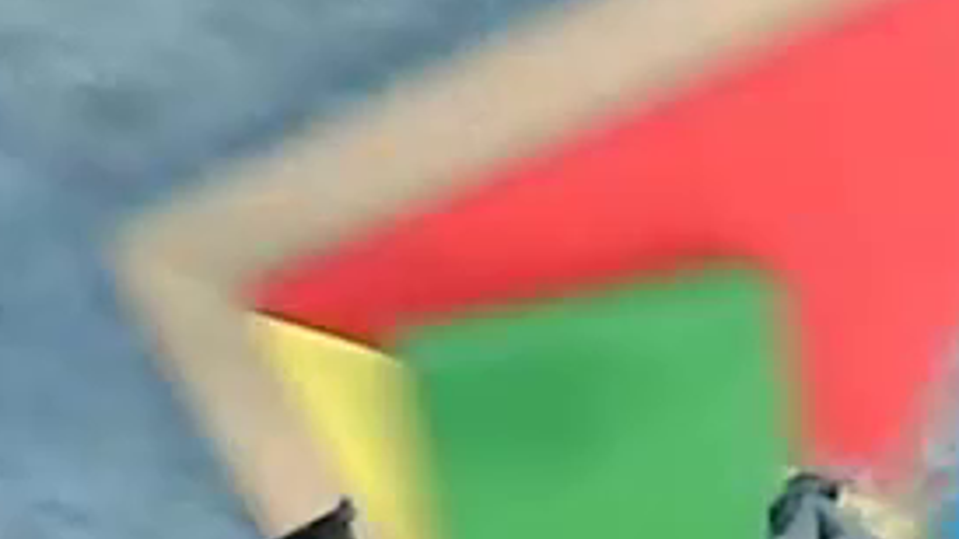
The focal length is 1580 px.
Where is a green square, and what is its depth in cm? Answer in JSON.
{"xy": [603, 428], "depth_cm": 14.5}
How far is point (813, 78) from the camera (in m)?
0.140
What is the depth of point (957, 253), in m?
0.145
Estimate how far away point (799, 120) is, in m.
0.142
